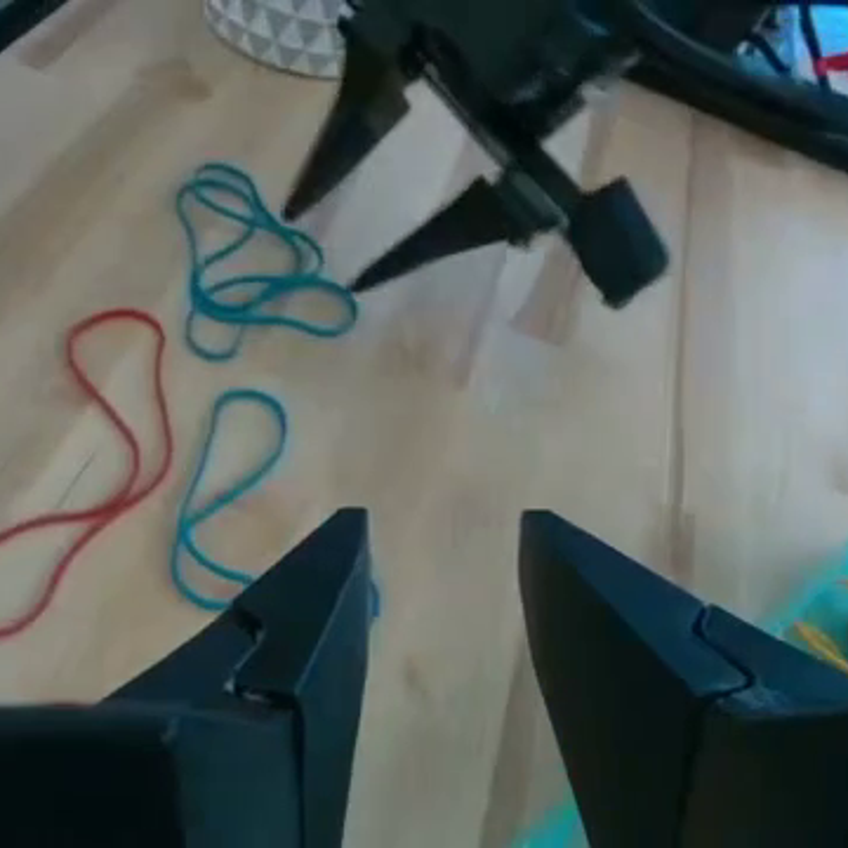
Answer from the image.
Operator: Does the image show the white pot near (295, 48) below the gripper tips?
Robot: No.
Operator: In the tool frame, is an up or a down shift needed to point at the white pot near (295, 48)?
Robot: Up.
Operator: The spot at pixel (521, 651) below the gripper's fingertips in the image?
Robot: Yes.
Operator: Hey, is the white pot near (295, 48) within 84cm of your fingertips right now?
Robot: Yes.
